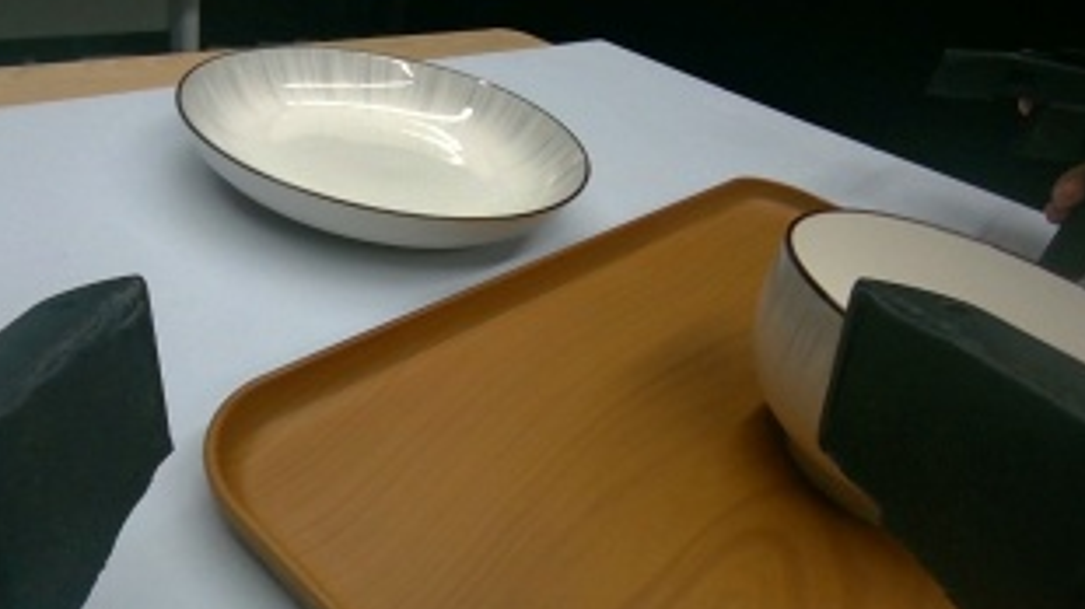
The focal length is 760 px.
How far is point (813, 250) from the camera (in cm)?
24.6
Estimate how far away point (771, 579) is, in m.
0.20
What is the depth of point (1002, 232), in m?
0.47
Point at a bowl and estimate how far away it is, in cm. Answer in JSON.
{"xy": [376, 145], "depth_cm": 37.7}
